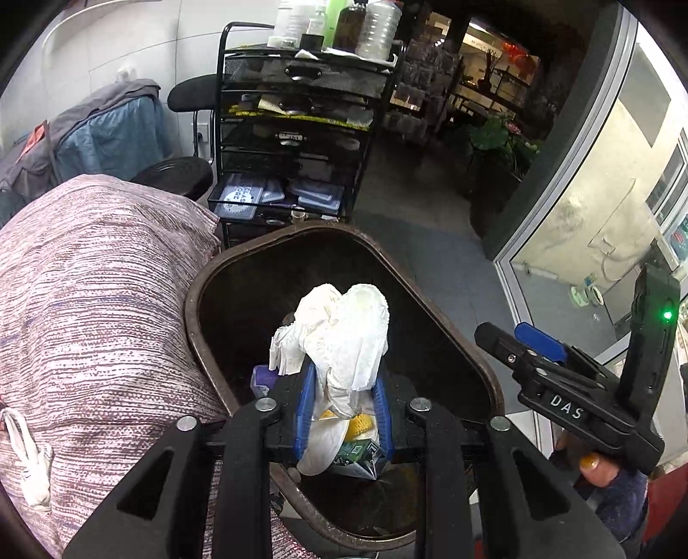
1. The crumpled white tissue seen at 339,335 and the open dark brown trash bin seen at 202,344: which of them is farther from the lens? Use a full sentence.
In this photo, of the crumpled white tissue seen at 339,335 and the open dark brown trash bin seen at 202,344, the more distant one is the open dark brown trash bin.
2. How much distance separates the camera from the spot at 442,432? Use a full sentence.
From the lens, the spot at 442,432 is about 6.4 cm away.
3. How far would I have to move to get from the crumpled white tissue seen at 339,335 to the spot at 401,255 in a straight line? Use a full sentence.
Between the crumpled white tissue seen at 339,335 and the spot at 401,255, the distance is 123.1 cm.
4. Depth of the spot at 431,145 from the viewer? Use a full sentence.
The distance between the camera and the spot at 431,145 comes out to 252.8 cm.
5. Quick one: the spot at 493,89 nearer the lens than the spot at 401,255? Write 1 for yes and 0 for no.
0
6. Tell me the distance from the viewpoint to the spot at 336,409. Use a full sentence.
The depth at the spot at 336,409 is 10.6 cm.
